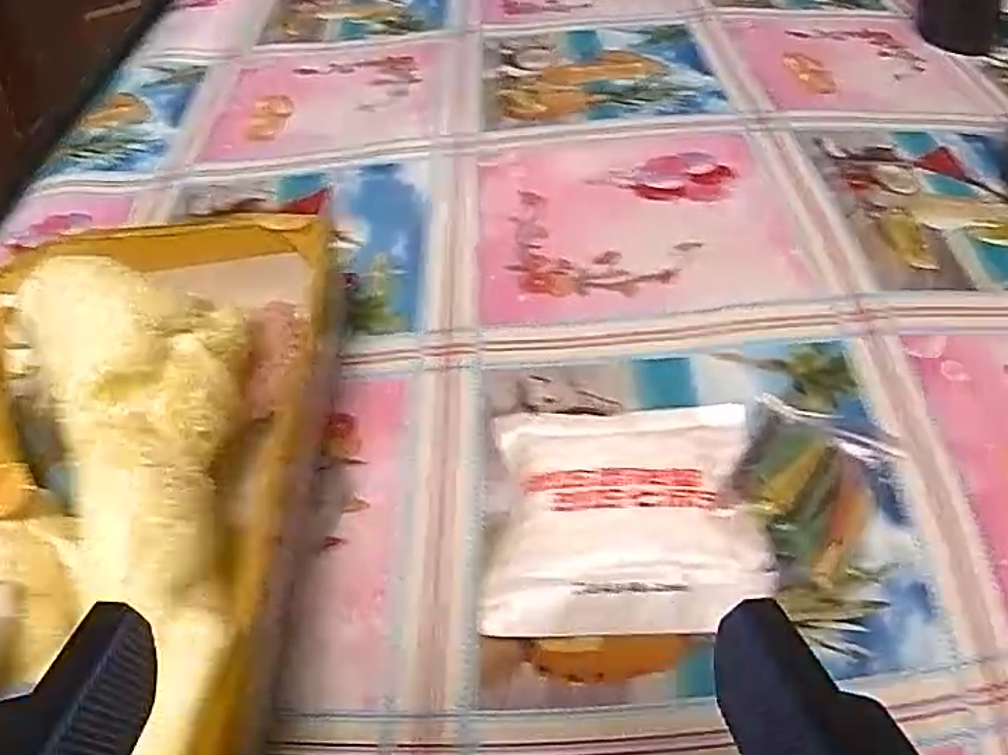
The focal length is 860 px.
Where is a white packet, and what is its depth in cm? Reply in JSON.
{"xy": [616, 527], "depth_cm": 22.7}
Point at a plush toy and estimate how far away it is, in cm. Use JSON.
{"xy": [142, 415], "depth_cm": 22.4}
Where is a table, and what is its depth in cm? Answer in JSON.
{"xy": [616, 220], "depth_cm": 34.6}
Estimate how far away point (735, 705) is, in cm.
10.3
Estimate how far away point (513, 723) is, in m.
0.204
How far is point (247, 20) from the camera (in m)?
0.568
